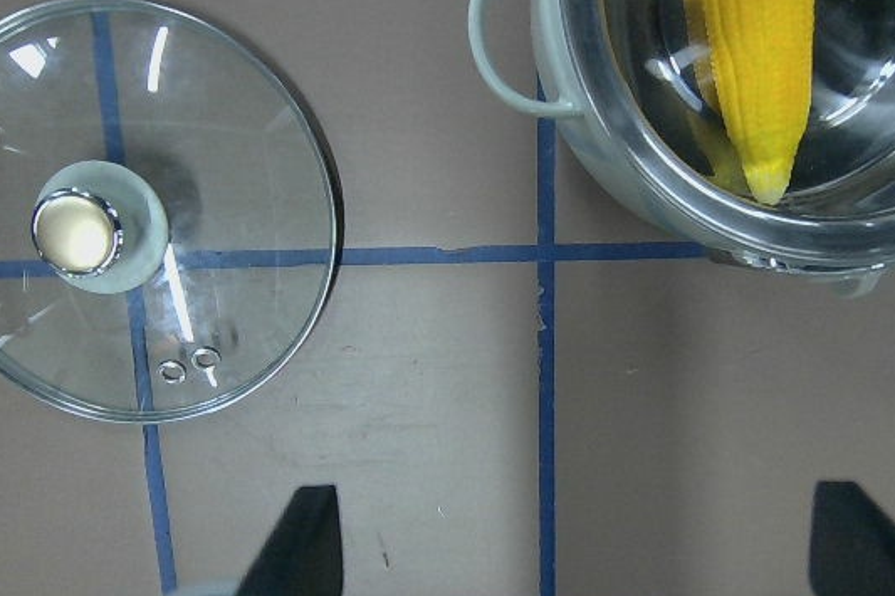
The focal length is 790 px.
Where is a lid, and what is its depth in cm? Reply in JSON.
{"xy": [143, 235], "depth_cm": 40.7}
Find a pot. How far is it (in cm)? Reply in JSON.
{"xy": [556, 111], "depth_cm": 32.1}
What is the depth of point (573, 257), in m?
0.46
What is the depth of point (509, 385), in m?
0.47
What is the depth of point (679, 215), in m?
0.32
